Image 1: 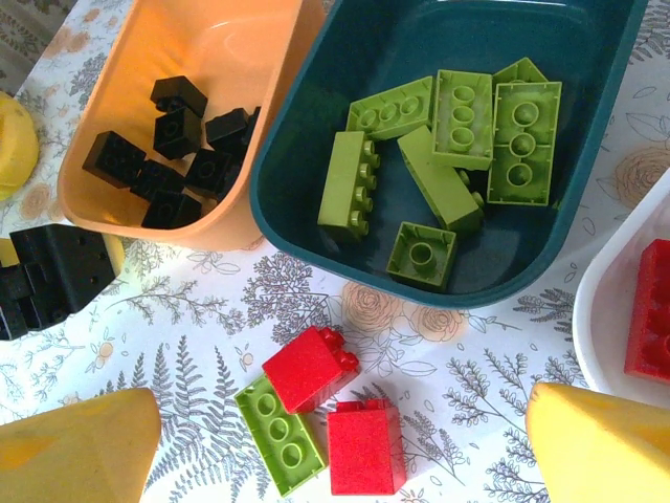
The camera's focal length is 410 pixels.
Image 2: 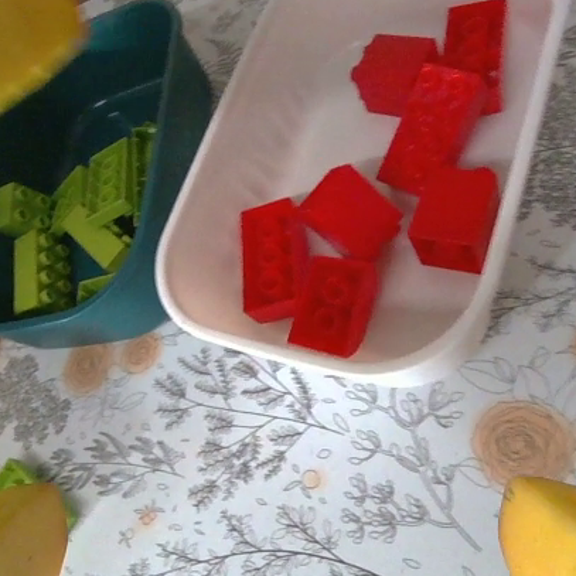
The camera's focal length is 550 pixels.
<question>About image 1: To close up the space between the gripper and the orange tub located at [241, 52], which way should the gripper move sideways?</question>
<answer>left</answer>
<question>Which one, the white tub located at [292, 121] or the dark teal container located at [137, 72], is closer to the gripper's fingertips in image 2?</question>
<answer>white tub</answer>
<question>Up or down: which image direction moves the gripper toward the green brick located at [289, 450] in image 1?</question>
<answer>down</answer>
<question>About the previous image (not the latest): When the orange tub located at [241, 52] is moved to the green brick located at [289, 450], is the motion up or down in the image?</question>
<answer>down</answer>
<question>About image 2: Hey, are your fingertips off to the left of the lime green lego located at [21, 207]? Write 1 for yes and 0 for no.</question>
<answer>0</answer>
